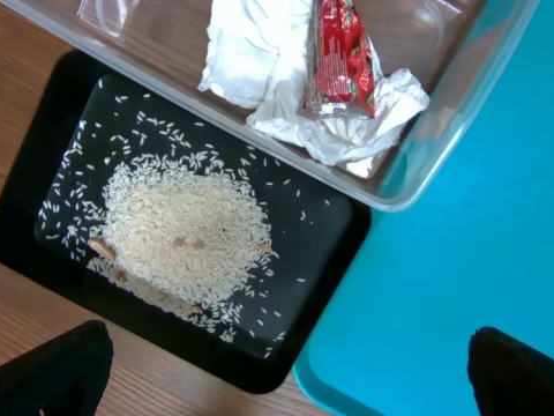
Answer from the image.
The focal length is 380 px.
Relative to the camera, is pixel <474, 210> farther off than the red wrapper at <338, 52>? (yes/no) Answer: yes
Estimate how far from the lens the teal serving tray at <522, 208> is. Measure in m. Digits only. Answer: 0.31
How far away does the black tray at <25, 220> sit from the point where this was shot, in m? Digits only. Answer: 0.34
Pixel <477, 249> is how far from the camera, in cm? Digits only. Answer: 31
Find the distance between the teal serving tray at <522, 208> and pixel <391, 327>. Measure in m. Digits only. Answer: 0.15
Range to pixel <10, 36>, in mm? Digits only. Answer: 330
